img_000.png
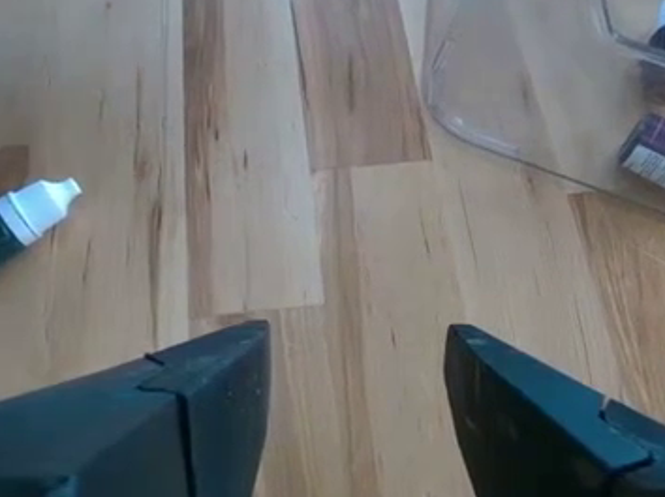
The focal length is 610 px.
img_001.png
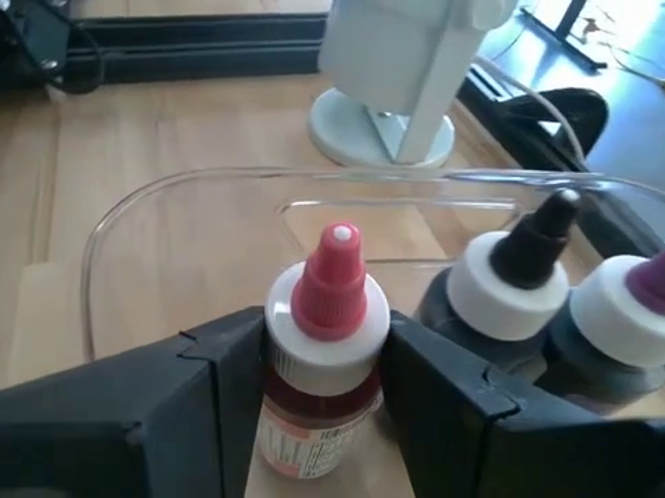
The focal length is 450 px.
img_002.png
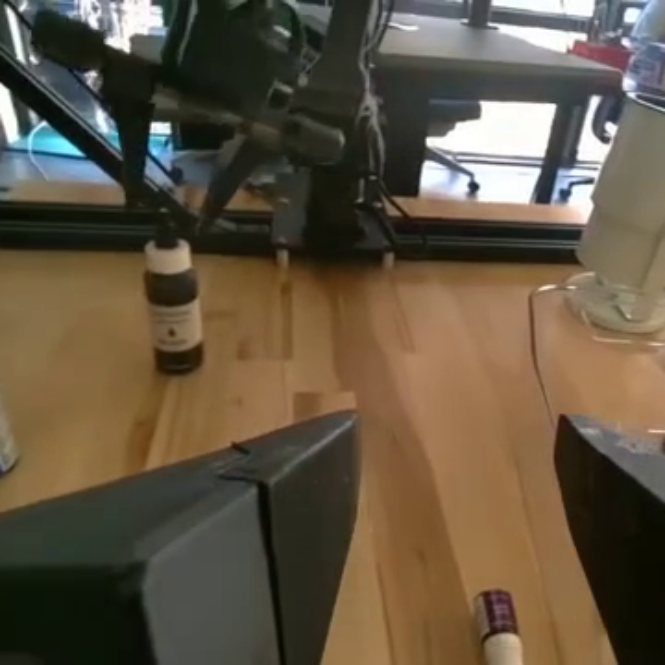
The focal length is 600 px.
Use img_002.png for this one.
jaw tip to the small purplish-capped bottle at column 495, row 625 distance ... 8.3 in
